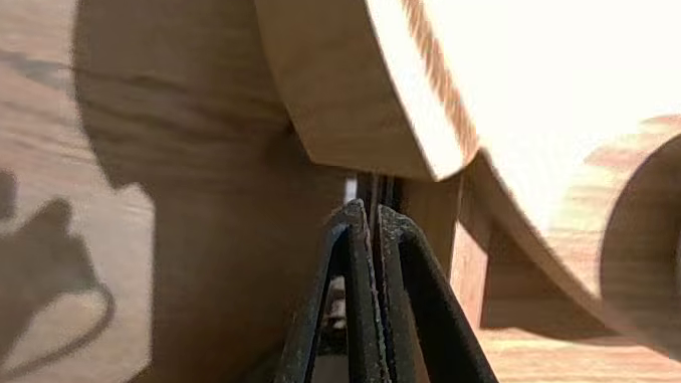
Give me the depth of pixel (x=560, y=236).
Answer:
Maybe 207 millimeters.
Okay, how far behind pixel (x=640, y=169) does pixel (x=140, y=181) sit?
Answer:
Pixel (x=140, y=181) is farther by 544 millimeters.
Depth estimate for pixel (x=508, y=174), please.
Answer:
Approximately 198 millimeters.
